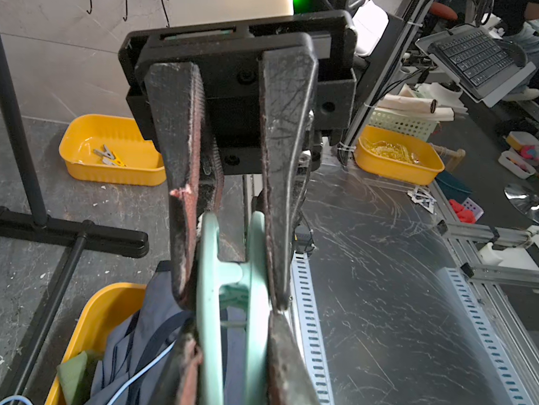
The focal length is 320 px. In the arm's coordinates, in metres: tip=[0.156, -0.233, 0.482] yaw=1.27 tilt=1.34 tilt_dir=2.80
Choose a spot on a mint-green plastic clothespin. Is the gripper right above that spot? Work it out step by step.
Mint-green plastic clothespin: pixel (230, 283)
Going straight down, the gripper lands at: (234, 338)
Offset right in the picture ≈ -0.003 m
Offset up in the picture ≈ 0.010 m
Picture right, in the arm's axes = (cos(yaw), sin(yaw)) = (cos(1.27), sin(1.27)) = (0.296, 0.955)
Picture up, in the arm's axes = (-sin(yaw), cos(yaw)) = (-0.955, 0.296)
Move = offset right × picture right + offset up × picture up = -0.003 × (0.296, 0.955) + 0.010 × (-0.955, 0.296) = (-0.010, 0.000) m
Goal = tip + move = (0.156, -0.233) + (-0.010, 0.000) = (0.146, -0.233) m
Distance to move = √((-0.010)² + 0.000²) = 0.010 m
Lined up (within 0.02 m)? 0.010 < 0.02, so yes
